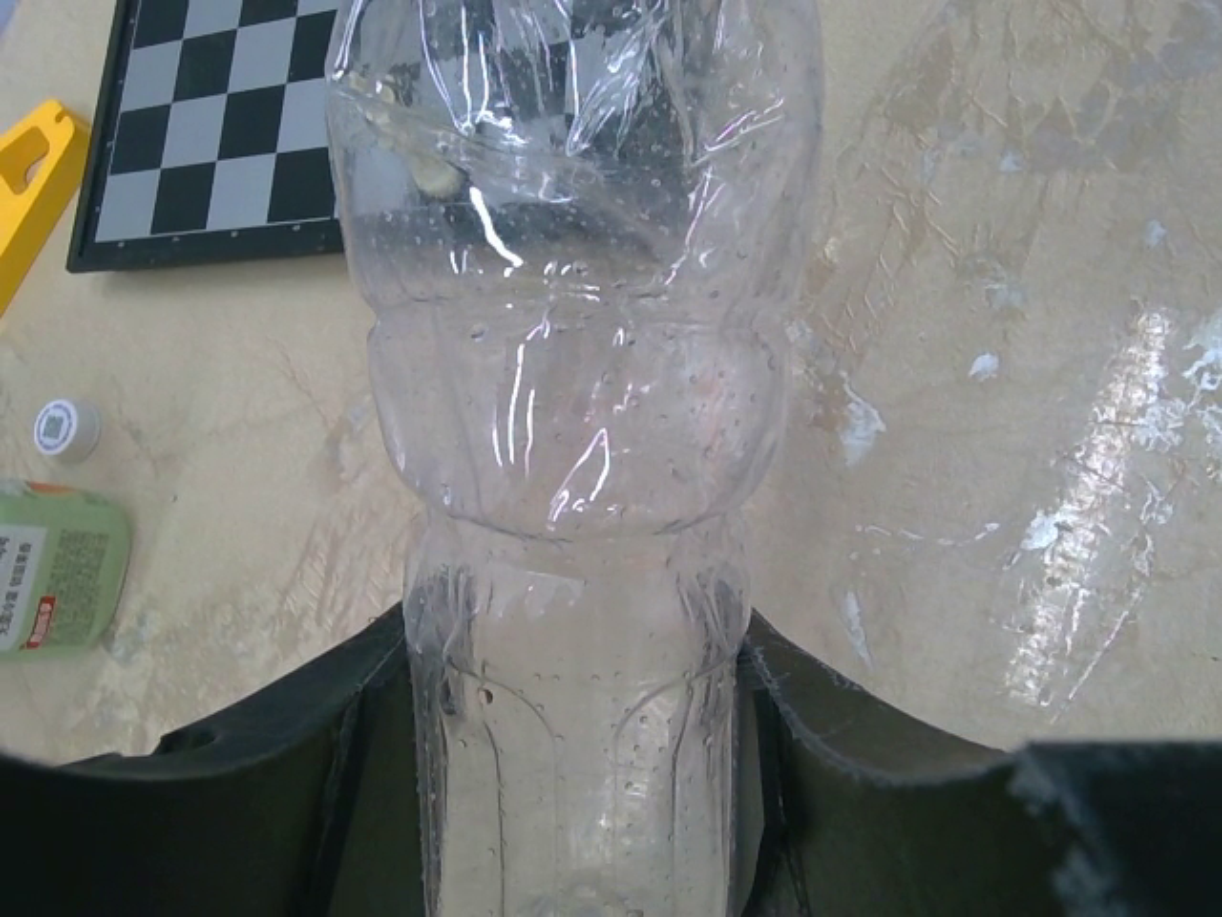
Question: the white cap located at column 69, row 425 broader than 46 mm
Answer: No.

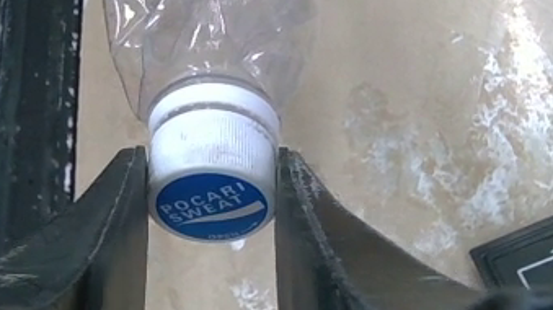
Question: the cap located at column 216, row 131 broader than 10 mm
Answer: Yes.

